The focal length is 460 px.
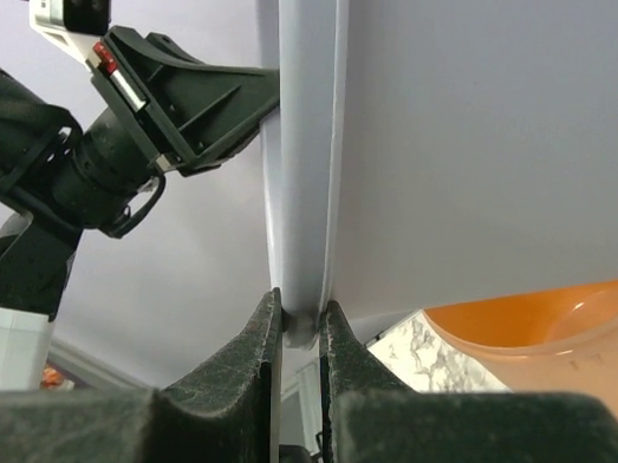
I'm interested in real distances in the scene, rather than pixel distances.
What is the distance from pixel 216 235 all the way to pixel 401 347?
33.6 cm

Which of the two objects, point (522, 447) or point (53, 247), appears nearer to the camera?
point (522, 447)

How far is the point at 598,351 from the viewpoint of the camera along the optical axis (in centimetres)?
30.8

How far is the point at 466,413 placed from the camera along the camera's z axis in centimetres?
3.2

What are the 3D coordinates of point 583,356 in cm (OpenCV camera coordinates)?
(19.3, 8.8, 31.3)

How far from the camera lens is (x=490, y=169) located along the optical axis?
13.8 cm

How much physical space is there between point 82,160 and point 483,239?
29.0 centimetres

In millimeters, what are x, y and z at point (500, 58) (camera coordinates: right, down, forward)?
(52, -47, 124)

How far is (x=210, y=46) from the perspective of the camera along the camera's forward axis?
561 millimetres

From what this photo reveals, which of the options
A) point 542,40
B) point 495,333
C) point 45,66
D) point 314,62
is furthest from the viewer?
point 45,66

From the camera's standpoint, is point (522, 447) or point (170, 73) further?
point (170, 73)

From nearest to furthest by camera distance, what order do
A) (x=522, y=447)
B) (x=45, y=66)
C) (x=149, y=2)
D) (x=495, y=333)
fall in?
(x=522, y=447) < (x=495, y=333) < (x=149, y=2) < (x=45, y=66)

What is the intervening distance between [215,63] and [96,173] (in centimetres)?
28.8

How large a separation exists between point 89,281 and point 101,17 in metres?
0.488

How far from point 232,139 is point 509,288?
200mm

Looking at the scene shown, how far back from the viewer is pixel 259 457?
2.87 inches

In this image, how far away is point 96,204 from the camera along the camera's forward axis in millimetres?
353

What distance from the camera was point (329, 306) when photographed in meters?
0.132

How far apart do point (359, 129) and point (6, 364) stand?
0.374m

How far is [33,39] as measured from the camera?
569mm

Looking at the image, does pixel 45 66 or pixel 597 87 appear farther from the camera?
pixel 45 66

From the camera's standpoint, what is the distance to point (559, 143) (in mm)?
140

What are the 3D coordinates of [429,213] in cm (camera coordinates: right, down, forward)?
(3.7, -0.6, 14.0)
